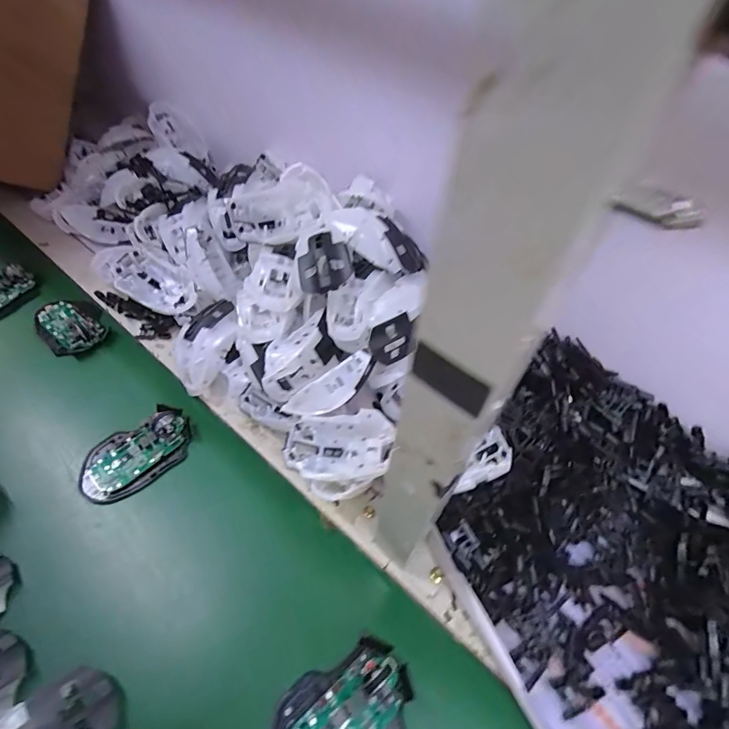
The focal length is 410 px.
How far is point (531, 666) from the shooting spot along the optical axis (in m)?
0.340

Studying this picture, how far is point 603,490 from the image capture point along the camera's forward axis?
0.420 m

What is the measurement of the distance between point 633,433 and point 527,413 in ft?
0.360

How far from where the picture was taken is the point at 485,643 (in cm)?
35.4

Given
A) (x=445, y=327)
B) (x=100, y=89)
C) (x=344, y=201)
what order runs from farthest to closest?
1. (x=100, y=89)
2. (x=344, y=201)
3. (x=445, y=327)

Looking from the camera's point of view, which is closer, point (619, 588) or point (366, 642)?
point (366, 642)

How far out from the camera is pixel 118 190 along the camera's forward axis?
60.1 cm

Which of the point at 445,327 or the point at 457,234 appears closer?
the point at 457,234

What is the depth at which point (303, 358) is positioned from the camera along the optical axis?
1.380 feet

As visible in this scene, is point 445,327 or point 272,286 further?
point 272,286

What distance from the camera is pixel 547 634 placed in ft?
1.147

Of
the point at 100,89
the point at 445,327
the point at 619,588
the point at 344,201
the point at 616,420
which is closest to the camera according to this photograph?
the point at 445,327

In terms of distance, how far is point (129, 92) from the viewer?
0.882 m

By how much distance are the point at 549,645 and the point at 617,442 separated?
19.4 cm

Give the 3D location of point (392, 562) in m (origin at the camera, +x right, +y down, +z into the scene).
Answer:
(0.026, 0.186, 0.389)

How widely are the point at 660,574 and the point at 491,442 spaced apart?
7.50 inches

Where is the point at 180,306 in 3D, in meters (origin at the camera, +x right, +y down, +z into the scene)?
(-0.230, -0.072, 0.518)

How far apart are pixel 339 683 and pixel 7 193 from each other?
0.868 meters

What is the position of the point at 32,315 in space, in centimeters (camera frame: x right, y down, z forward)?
(-43.6, -6.4, 54.5)

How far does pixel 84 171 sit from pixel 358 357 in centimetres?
57.4

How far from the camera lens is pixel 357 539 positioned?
0.399 metres

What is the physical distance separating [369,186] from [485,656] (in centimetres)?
45.5

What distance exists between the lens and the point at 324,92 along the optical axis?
2.591 ft
